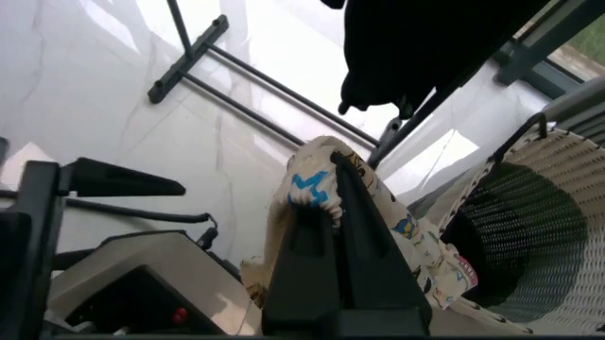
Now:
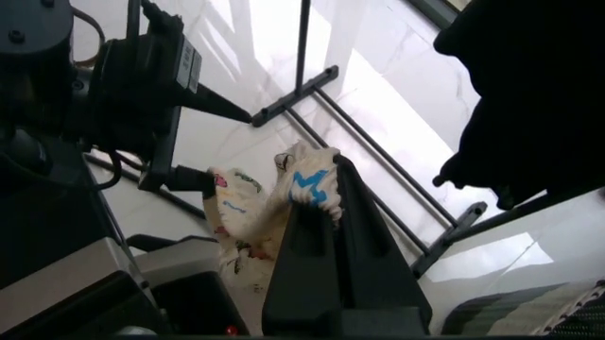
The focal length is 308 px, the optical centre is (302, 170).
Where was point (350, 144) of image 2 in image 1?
[260, 95]
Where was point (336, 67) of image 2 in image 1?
[223, 17]
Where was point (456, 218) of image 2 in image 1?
[377, 139]
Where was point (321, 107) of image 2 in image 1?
[220, 64]
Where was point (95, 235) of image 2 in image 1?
out of view
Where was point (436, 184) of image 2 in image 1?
[341, 112]
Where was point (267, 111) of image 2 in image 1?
[162, 84]
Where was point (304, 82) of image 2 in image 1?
[193, 42]
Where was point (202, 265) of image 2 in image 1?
[132, 262]
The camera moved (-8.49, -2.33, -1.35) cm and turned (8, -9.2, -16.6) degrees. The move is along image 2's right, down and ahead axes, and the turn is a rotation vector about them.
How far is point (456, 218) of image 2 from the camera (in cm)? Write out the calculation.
In image 1: (377, 139)
Lens distortion: small
Without the rotation = (377, 139) rotated by (-8, 9.2, 16.6) degrees = (431, 212)
Shift in x = 431 - 456 = -25 px
Pixels from centre = 431 - 302 = 129 px
Depth = (focal length * move right - pixels from centre * move ahead) / shift = (308 * (-8.49) - 129 * (-1.35)) / (-25) = (-2614.92 - (-174.15)) / (-25) = -2440.77 / (-25) = 97.6 cm
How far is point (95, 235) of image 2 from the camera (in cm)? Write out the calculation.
In image 1: out of view, so can't triangulate
Depth by eye: about 38.4 cm
